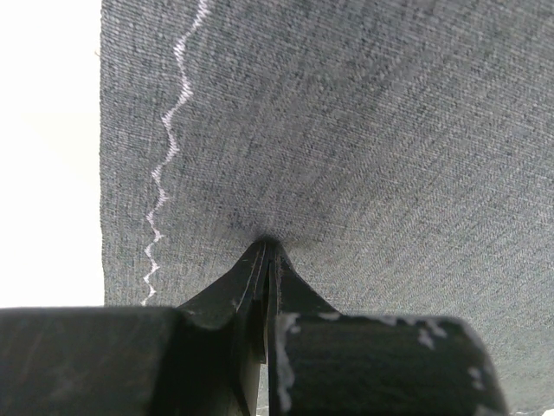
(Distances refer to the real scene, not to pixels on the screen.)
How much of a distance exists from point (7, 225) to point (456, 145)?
6.82 inches

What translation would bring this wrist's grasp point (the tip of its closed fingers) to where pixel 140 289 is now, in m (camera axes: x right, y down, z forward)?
(-0.064, 0.020, 0.013)

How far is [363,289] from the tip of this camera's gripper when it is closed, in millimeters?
61

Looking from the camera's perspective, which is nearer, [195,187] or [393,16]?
[393,16]

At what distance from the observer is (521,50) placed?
3.78 inches

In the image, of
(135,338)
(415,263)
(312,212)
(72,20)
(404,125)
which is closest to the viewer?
(135,338)

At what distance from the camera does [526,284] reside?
0.187 m

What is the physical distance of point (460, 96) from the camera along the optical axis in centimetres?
10.4

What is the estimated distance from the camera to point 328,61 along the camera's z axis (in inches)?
3.65

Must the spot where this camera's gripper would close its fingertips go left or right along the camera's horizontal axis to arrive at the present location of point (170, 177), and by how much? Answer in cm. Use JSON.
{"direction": "left", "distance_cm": 3.5}

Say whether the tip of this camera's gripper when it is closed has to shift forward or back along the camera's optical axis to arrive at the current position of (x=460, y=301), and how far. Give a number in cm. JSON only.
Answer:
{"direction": "forward", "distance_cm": 4.5}

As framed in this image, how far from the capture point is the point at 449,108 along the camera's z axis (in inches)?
4.20

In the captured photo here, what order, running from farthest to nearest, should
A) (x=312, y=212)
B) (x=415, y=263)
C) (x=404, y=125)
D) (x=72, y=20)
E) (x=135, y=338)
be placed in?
(x=415, y=263) > (x=312, y=212) > (x=404, y=125) > (x=72, y=20) > (x=135, y=338)

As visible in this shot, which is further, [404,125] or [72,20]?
[404,125]

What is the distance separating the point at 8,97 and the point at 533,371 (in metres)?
0.395

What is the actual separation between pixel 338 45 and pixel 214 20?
0.033m

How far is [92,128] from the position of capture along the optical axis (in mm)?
104

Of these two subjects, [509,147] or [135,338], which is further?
[509,147]

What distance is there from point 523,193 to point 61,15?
16.8cm

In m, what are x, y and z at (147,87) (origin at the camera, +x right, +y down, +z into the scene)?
(-0.038, -0.036, 0.095)

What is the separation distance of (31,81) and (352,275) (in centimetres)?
14.6

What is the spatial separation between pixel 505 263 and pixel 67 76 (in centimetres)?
20.2

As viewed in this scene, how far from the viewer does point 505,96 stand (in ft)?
0.348

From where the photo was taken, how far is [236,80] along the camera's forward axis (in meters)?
0.095

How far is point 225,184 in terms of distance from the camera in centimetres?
12.2

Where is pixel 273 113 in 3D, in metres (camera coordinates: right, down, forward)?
(-0.003, -0.031, 0.103)

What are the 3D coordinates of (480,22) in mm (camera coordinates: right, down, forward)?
(54, -52, 89)
